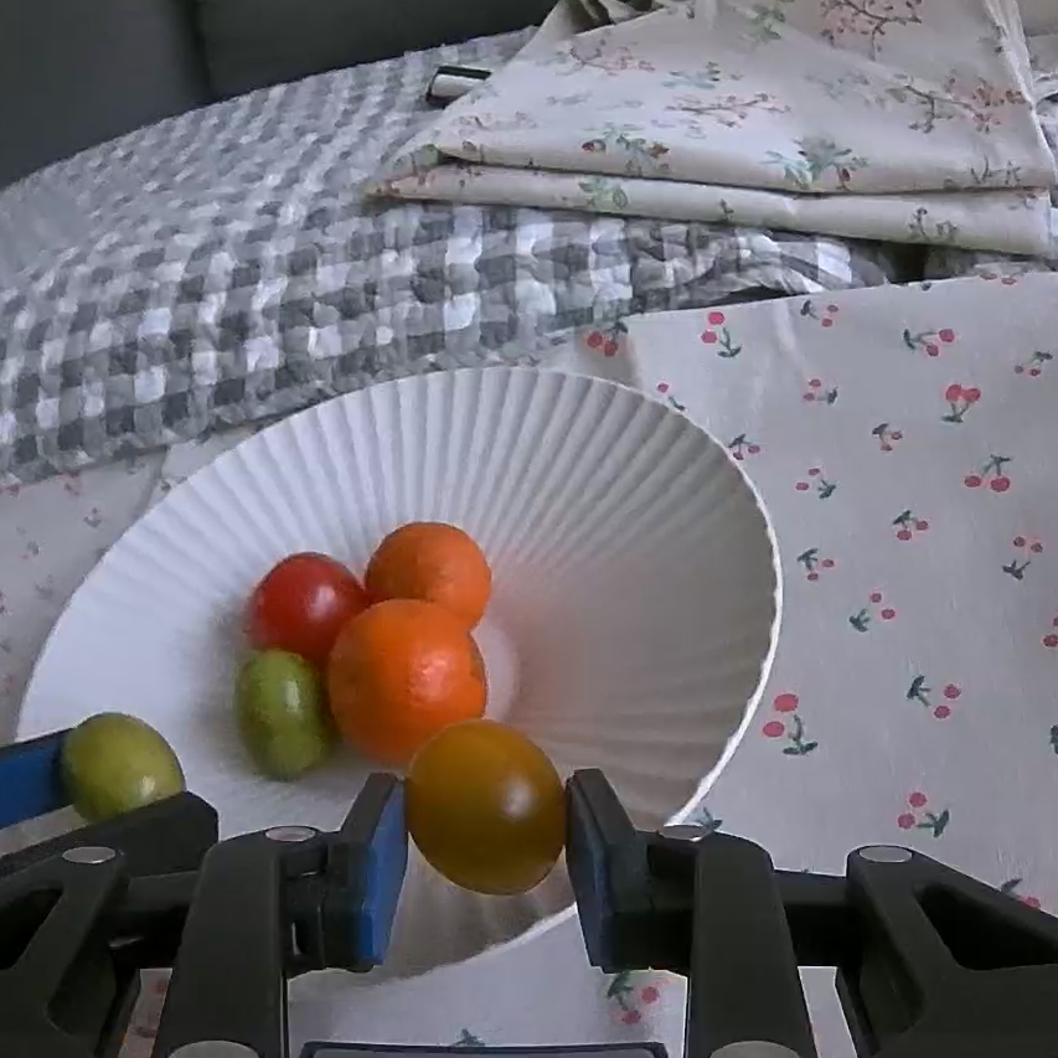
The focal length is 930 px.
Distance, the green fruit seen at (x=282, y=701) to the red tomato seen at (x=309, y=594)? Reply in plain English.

The distance is about 34 millimeters.

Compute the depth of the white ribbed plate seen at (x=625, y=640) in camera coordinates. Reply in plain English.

Its depth is about 231 millimeters.

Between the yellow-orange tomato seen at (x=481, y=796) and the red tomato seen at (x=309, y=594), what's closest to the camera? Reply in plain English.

It's the yellow-orange tomato.

